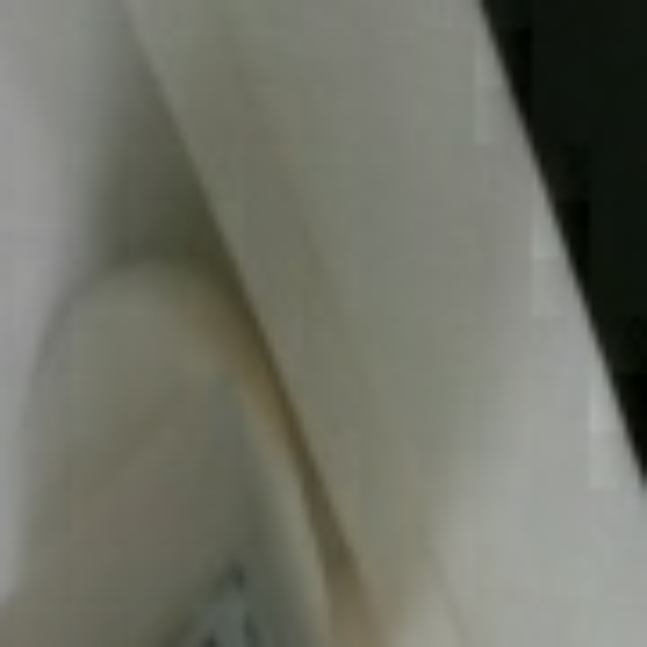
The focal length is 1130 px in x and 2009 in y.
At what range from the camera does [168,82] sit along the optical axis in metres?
0.104

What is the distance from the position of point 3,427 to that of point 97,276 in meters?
0.016

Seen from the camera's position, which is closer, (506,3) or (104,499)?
(104,499)

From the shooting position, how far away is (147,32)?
0.102m

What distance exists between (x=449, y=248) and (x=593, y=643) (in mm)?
31

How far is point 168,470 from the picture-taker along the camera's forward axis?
101mm

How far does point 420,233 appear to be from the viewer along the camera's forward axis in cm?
11.2

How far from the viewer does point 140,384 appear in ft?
0.390

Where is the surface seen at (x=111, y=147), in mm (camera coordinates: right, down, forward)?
(-25, -12, 131)

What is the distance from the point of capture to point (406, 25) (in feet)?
0.352

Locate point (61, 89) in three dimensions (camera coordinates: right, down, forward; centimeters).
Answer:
(-3.0, -1.5, 12.8)

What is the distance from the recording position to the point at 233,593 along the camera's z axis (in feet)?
0.288

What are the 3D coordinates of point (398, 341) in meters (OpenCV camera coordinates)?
(0.007, 0.001, 0.114)

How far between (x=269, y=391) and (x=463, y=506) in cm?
2.2

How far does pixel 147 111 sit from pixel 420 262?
0.037m

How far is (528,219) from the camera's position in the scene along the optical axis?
0.373 feet

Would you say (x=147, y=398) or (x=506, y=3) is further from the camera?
(x=506, y=3)

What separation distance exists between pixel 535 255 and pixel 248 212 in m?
0.029

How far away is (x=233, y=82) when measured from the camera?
105 millimetres

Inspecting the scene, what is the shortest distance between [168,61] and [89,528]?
2.5 cm
